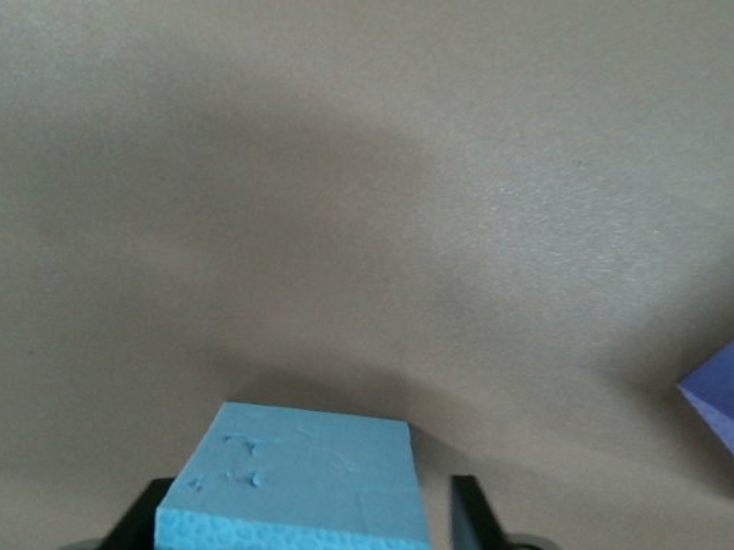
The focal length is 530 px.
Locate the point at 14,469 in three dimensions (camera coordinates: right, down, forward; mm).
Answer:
(-117, 64, 168)

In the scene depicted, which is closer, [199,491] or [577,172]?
[199,491]

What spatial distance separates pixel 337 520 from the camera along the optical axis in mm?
113

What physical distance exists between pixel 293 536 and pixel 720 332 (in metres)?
0.140

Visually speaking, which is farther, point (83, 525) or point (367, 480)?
point (83, 525)

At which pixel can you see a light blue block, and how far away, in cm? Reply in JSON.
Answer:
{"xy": [300, 517], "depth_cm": 11.2}

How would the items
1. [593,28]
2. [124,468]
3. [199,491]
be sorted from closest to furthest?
1. [199,491]
2. [593,28]
3. [124,468]

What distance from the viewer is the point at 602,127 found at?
0.500 feet

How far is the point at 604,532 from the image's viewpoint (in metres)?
0.175

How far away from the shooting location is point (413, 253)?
158mm

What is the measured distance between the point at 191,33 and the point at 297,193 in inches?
2.03

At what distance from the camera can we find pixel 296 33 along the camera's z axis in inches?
5.79

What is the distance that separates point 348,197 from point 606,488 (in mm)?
126

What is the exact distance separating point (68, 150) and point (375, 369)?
0.364ft

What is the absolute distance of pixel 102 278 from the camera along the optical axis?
0.518 ft

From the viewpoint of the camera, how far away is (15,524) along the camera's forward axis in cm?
17.2

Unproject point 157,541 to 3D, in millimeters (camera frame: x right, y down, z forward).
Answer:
(-44, 56, 107)

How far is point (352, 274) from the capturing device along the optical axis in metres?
0.159
